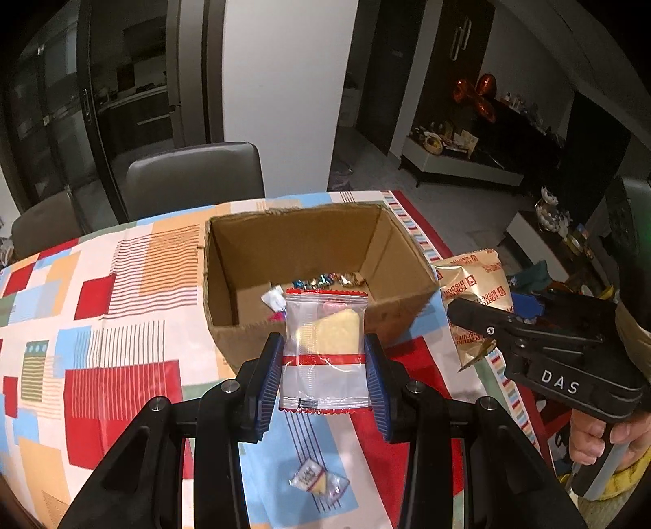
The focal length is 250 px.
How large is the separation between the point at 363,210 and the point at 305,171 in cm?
116.4

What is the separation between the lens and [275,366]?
95 mm

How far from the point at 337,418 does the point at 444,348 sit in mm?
207

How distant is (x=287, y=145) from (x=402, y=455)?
52.97 inches

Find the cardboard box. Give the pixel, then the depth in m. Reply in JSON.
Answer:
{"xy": [321, 259], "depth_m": 0.377}

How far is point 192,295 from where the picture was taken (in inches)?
14.64

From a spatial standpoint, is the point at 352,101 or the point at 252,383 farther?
the point at 352,101

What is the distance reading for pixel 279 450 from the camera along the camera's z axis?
9.87 inches

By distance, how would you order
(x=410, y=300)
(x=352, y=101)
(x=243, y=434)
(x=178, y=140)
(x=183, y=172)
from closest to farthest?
(x=243, y=434), (x=410, y=300), (x=183, y=172), (x=178, y=140), (x=352, y=101)

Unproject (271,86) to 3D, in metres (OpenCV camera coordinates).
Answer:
(-0.237, -0.887, 0.897)

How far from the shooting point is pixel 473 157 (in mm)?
2101

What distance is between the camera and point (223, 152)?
517 millimetres

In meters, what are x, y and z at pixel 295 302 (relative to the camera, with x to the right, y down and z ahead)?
(-0.014, 0.013, 0.126)

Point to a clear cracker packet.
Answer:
[323,350]

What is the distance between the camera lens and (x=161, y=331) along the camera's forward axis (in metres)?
0.322

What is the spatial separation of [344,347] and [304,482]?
9.37 inches

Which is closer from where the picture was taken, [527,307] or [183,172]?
[527,307]

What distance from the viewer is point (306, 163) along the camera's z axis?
1.312 m

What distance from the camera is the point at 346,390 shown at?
106 mm
